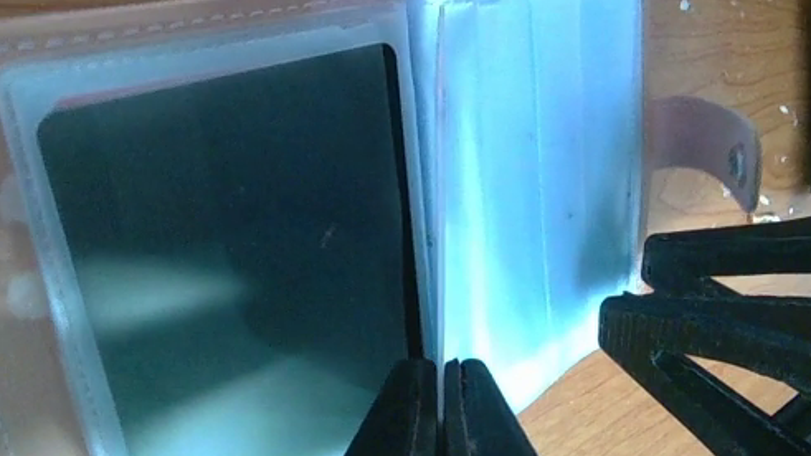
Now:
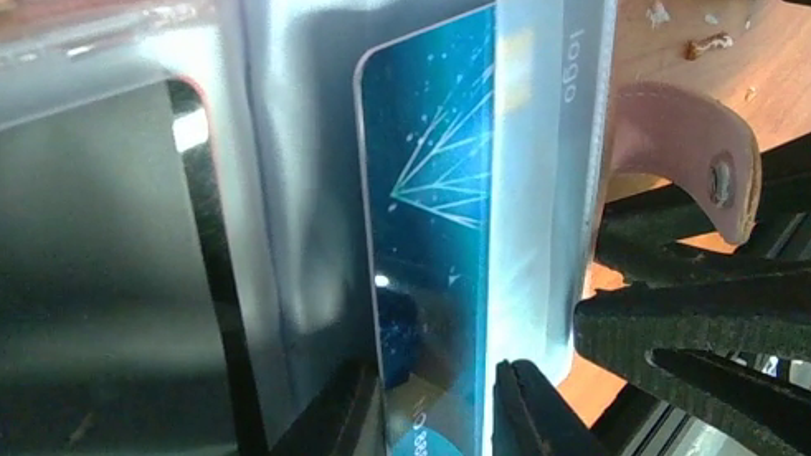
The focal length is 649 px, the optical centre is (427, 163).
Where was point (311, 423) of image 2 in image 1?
on the gripper
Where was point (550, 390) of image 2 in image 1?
on the gripper
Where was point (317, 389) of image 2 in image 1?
on the gripper
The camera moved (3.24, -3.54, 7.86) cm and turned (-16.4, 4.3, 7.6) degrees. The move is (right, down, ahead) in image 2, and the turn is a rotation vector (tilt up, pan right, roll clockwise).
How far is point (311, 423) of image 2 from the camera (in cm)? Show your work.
Same point in image 1: it moves with the camera, so can't triangulate
Depth ≈ 7.2 cm
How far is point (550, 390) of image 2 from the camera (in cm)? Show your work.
Same point in image 1: it moves with the camera, so can't triangulate
Depth ≈ 8.1 cm
